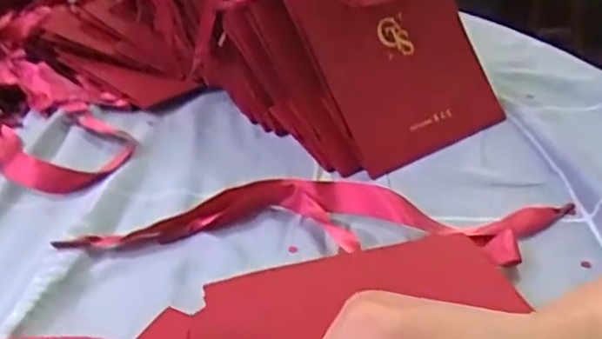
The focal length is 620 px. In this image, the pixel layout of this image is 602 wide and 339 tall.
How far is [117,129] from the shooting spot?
0.508 metres

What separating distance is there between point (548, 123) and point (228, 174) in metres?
0.242

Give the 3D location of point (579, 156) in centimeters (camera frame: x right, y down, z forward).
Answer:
(18.6, -0.9, 41.4)

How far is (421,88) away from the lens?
47.1cm

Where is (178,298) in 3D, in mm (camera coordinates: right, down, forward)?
(-65, 68, 328)

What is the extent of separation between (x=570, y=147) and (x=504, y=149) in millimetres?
43

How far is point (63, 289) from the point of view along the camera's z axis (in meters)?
0.325

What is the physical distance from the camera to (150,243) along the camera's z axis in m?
0.361

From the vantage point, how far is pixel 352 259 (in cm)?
29.9

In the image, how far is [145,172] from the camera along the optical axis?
1.423 feet

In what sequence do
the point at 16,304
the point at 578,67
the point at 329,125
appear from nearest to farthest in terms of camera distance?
the point at 16,304
the point at 329,125
the point at 578,67

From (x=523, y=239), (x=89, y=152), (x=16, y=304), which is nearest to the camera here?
(x=16, y=304)

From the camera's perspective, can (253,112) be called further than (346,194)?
Yes

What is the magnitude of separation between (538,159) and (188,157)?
246 mm

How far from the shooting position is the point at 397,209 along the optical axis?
35.2 cm

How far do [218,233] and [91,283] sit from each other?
0.075 meters

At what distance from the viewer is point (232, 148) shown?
471 mm

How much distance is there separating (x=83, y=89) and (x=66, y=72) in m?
0.035

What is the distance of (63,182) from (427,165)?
0.815ft

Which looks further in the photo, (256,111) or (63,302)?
(256,111)

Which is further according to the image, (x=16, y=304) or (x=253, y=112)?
(x=253, y=112)

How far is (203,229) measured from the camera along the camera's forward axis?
36.9cm

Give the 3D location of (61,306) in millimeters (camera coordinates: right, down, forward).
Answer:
(-122, 70, 315)
